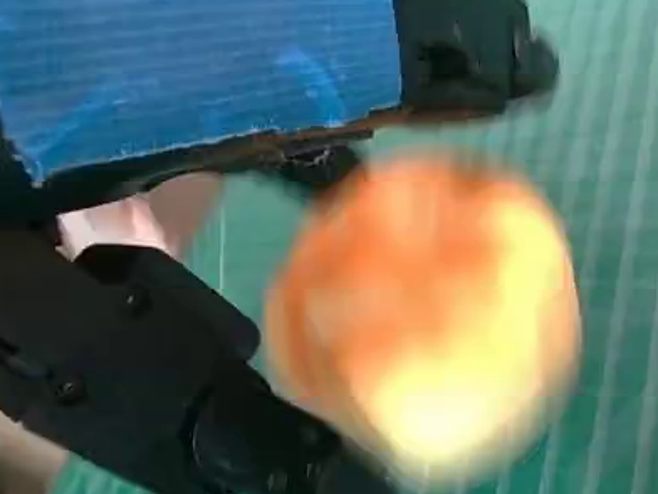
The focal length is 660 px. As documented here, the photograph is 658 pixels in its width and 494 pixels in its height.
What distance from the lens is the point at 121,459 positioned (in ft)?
0.280

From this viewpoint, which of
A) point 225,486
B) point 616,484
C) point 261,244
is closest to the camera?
point 225,486

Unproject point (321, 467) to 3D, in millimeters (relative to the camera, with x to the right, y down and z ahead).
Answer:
(-1, 34, 101)

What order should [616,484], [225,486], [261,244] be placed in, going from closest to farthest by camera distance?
[225,486], [616,484], [261,244]

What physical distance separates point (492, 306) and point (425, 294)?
14mm

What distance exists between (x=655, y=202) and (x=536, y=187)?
1.38 inches

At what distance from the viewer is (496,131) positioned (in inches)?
8.37

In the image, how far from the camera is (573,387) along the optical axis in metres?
0.149

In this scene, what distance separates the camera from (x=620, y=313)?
0.501 ft

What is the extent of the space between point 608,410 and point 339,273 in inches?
2.64

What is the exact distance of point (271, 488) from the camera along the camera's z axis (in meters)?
0.096

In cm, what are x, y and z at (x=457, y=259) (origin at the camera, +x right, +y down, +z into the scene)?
(2.7, 0.3, 13.7)

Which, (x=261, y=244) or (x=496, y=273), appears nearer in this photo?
(x=496, y=273)

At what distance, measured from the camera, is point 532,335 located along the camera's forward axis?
5.33 inches

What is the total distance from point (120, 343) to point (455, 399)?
0.069 meters

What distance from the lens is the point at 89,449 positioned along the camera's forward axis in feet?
0.274

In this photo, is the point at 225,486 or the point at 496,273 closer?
the point at 225,486

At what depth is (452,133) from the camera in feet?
0.733

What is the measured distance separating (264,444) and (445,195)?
7.3 centimetres

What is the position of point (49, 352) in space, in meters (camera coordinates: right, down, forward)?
(-0.032, 0.012, 0.079)

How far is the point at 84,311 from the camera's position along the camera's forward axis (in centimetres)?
8.1

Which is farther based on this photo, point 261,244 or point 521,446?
point 261,244

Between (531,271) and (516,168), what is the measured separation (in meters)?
0.069
